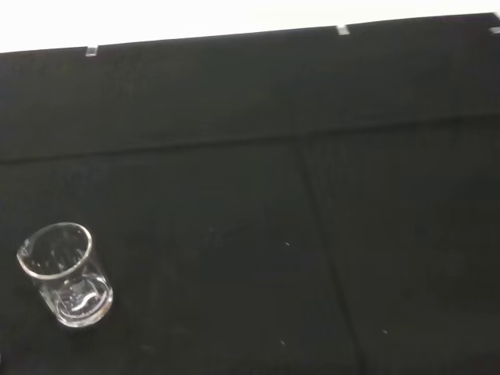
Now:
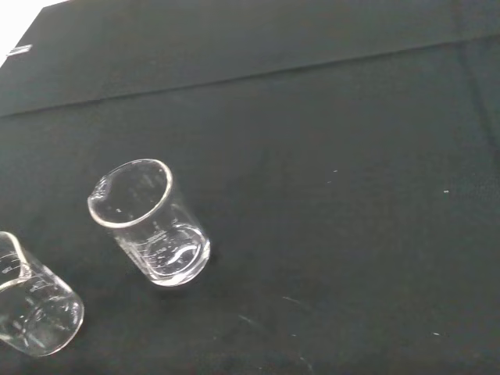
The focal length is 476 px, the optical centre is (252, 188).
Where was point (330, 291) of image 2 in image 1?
[210, 321]
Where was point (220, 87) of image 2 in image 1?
[111, 157]
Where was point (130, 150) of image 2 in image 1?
[29, 210]
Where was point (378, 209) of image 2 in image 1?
[242, 259]
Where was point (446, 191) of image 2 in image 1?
[287, 245]
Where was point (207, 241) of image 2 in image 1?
[110, 289]
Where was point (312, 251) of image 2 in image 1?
[195, 292]
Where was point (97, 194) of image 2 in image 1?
[22, 253]
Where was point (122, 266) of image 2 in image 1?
[31, 313]
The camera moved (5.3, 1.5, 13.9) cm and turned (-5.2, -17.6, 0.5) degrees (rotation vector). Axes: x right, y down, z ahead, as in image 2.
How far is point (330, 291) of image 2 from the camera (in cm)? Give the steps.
Match in image 1: (210, 321)
Lens distortion: small
Corrected for the turn = (210, 321) rotated by (5.2, 17.6, -0.5) degrees = (358, 277)
Disparity in x = 358 − 330 = 28 px
Pixels from centre = 358 − 252 = 106 px
Depth = (focal length × move right − pixels from centre × move ahead) / disparity = (476 × 5.3 − 106 × 13.9) / 28 = (2522.8 − 1473.4) / 28 = 1049.4 / 28 = 37.5 cm
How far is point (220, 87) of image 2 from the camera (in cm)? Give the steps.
Match in image 1: (111, 157)
Lens distortion: small
Corrected for the turn = (111, 157) rotated by (5.2, 17.6, -0.5) degrees = (260, 116)
Disparity in x = 260 − 220 = 40 px
Pixels from centre = 260 − 252 = 8 px
Depth = (focal length × move right − pixels from centre × move ahead) / disparity = (476 × 5.3 − 8 × 13.9) / 40 = (2522.8 − 111.2) / 40 = 2411.6 / 40 = 60.3 cm
